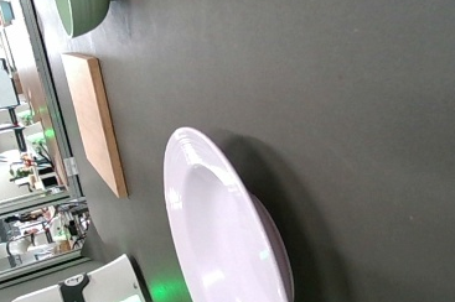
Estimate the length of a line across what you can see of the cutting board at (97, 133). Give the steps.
Real size: about 24.1 cm
Opposite edges: (78, 54), (111, 190)
Size in pixels = sqrt((111 - 78)^2 + (190 - 54)^2) = 140 px
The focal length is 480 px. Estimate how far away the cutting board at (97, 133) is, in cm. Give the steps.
Distance from the camera = focal length * real size / size in pixels = 480 * 24.1 / 140 = 82.6 cm
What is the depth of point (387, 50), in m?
0.194
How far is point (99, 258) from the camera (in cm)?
152.9
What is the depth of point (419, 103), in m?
0.187
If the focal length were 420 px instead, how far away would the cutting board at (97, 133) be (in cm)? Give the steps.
Distance from the camera = focal length * real size / size in pixels = 420 * 24.1 / 140 = 72.3 cm
